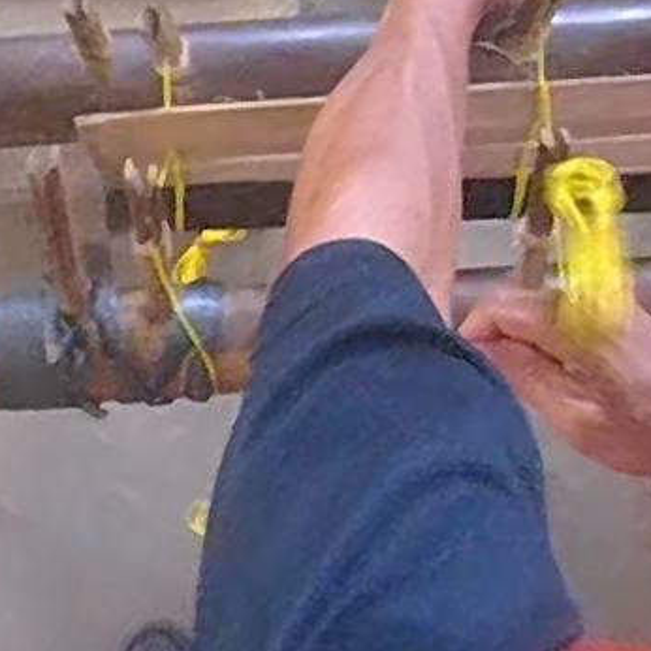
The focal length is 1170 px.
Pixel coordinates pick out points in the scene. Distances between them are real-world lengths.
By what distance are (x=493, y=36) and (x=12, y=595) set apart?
1000 millimetres

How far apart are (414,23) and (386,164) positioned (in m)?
0.09

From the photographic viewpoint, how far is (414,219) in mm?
352

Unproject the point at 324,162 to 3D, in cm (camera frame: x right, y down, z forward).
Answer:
(0.0, -5.3, 38.0)

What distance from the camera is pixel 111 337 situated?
49.4 cm

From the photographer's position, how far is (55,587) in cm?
130.6

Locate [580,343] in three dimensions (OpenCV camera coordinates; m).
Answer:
(0.095, 0.007, 0.435)

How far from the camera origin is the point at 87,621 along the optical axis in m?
1.30

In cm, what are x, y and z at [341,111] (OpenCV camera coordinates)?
(0.5, -7.3, 39.5)

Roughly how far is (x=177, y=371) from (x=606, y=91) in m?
0.23

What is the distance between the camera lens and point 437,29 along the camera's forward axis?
0.43m

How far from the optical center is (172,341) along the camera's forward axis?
49.9 cm

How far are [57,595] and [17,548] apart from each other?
0.07 m

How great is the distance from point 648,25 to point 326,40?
6.15 inches

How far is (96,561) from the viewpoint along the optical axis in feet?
4.33

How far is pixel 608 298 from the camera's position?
0.43 m

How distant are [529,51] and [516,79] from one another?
0.042 feet

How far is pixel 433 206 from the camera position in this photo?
1.165 feet
